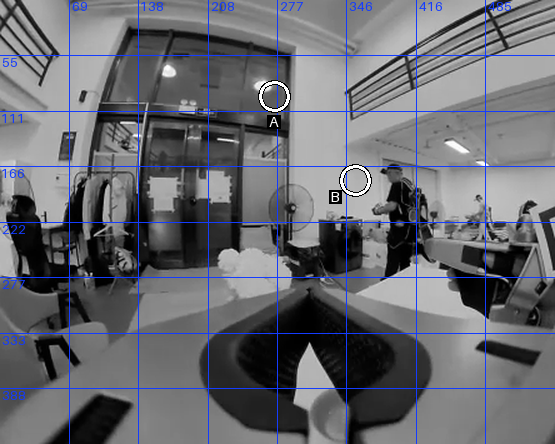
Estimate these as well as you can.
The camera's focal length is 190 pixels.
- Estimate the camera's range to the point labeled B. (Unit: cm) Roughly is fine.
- 403 cm.
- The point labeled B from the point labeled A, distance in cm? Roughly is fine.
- 264 cm.
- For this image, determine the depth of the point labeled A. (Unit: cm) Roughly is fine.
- 357 cm.
